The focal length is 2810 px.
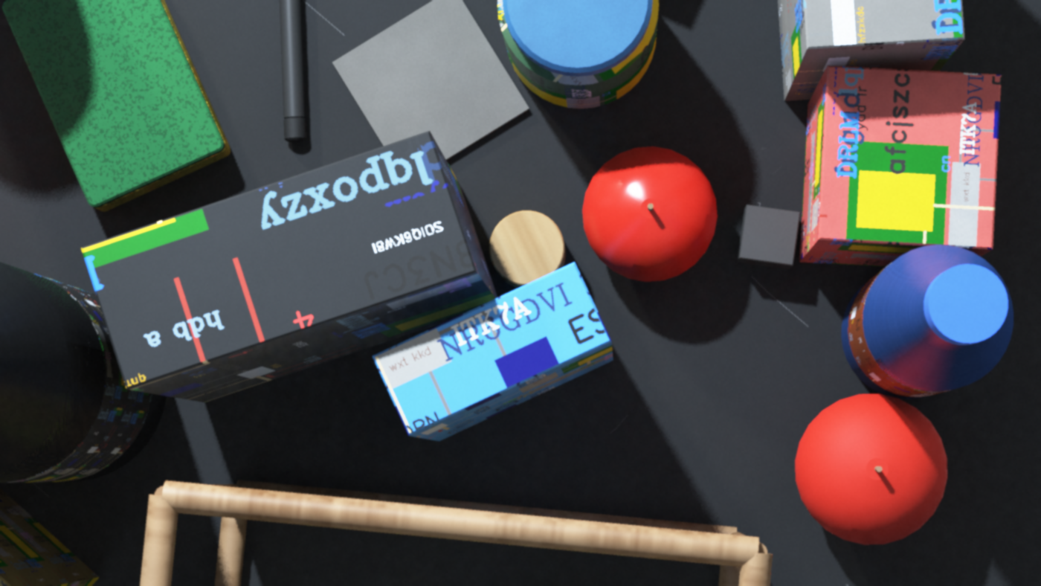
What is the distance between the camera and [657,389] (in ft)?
4.25

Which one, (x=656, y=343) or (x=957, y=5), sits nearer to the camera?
(x=957, y=5)

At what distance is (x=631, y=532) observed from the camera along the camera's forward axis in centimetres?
107.5

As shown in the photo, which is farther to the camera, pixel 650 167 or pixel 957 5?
pixel 650 167

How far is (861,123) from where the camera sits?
1175 millimetres

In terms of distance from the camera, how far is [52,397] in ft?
3.50

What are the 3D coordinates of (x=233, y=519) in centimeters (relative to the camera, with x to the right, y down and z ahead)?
(-13.2, 10.4, 128.6)

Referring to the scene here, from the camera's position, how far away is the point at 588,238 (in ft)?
4.16

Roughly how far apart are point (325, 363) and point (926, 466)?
281mm

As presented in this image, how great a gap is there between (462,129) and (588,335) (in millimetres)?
219

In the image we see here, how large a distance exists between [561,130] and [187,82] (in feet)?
0.57

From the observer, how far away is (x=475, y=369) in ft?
3.65

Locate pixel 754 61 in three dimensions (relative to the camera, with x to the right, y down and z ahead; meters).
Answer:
(0.109, -0.108, 1.304)

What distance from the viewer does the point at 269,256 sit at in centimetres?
109.8

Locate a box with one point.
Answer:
(496, 355)

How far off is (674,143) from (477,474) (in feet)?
0.59

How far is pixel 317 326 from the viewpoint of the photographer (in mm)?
1101
